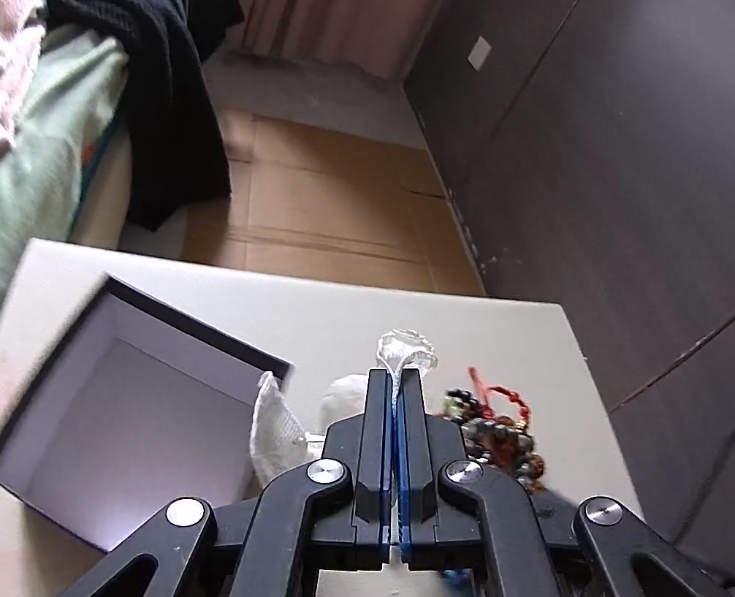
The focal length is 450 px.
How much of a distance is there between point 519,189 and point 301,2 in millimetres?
916

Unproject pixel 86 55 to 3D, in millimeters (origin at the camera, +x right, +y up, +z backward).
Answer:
(-320, 261, -376)

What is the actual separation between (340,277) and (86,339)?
29.23 inches

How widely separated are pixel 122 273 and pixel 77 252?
3.8 centimetres

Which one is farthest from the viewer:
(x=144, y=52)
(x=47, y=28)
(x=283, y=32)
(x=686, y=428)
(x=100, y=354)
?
(x=283, y=32)

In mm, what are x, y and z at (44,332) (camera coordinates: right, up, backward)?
(-187, -23, -211)

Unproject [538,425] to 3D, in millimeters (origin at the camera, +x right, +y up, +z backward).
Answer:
(121, -93, -298)

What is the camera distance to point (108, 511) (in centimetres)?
17.3

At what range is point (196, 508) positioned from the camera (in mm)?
71

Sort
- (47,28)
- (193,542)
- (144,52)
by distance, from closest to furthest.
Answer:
1. (193,542)
2. (47,28)
3. (144,52)

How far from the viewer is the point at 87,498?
0.563 feet

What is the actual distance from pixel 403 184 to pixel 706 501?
1041mm

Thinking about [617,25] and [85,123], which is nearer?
[85,123]

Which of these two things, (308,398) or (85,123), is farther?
(85,123)

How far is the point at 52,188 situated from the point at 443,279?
0.852m

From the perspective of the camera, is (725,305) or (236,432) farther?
(725,305)

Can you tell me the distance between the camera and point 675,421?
0.550 metres

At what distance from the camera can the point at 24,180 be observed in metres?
0.270

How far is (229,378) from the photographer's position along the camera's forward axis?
0.223 m

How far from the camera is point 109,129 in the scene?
530mm

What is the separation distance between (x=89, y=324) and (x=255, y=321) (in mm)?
110

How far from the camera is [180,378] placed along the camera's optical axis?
232 millimetres

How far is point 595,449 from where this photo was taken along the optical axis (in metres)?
0.299
